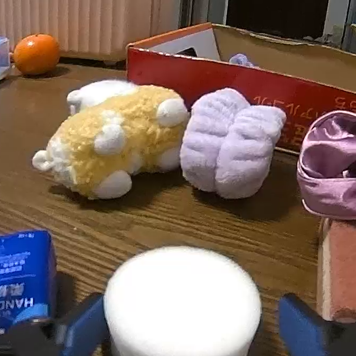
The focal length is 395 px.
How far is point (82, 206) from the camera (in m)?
0.246
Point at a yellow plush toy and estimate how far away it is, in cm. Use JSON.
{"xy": [116, 144], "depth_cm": 22.8}
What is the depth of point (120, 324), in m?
0.113
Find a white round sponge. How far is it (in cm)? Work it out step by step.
Location: (182, 321)
Edge pixels: (107, 323), (260, 323)
Size in pixels = 260 − 107 = 153 px
Real size ≈ 4.7 cm
Depth = focal length × real size ÷ size in pixels = 395 × 4.7 ÷ 153 = 12.1 cm
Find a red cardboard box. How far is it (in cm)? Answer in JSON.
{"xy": [300, 91], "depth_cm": 29.2}
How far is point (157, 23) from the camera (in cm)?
53.8
